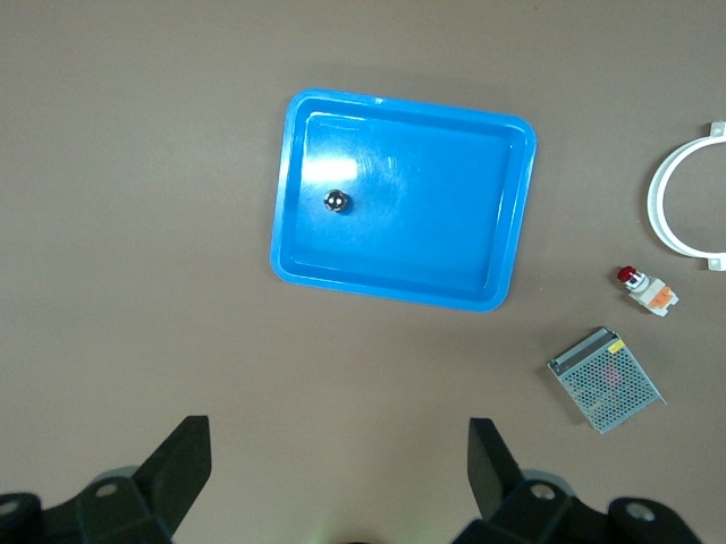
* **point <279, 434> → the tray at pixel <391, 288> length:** 29.4 cm
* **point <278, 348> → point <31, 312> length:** 38.8 cm
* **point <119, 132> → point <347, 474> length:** 61.5 cm
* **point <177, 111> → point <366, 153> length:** 27.4 cm
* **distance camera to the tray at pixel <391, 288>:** 61.7 cm
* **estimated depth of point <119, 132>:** 62.4 cm
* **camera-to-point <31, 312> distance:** 67.1 cm
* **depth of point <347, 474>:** 68.9 cm
